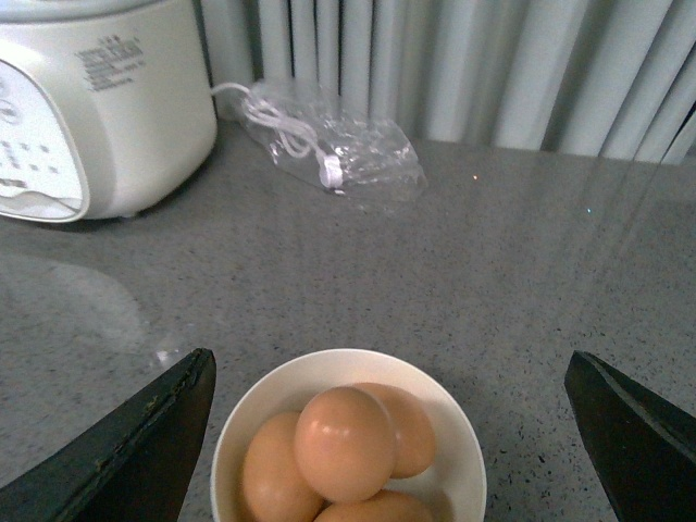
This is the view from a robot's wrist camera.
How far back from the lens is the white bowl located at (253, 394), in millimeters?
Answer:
207
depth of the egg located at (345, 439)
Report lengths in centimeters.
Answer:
15.9
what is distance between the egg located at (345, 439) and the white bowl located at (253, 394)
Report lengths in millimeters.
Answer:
65
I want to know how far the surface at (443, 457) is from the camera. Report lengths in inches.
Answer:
8.2
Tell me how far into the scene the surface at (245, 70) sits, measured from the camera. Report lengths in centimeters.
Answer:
53.4
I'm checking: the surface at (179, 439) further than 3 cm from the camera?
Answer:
Yep
